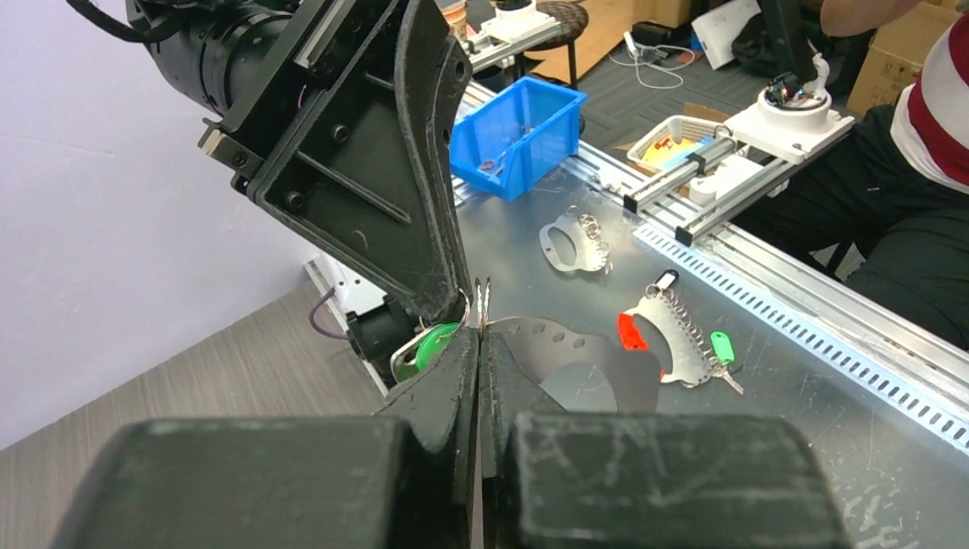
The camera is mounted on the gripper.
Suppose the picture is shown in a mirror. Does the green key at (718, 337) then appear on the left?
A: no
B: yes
B
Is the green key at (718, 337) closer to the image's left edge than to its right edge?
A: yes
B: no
B
